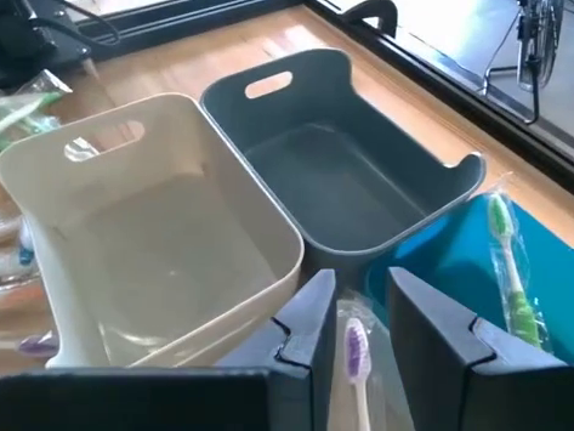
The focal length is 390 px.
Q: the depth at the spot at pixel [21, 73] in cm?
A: The camera is 44.0 centimetres from the spot at pixel [21, 73].
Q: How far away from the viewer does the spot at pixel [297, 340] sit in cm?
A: The depth is 6.6 centimetres.
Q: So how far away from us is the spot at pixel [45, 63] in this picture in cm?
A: Around 45.0 centimetres.
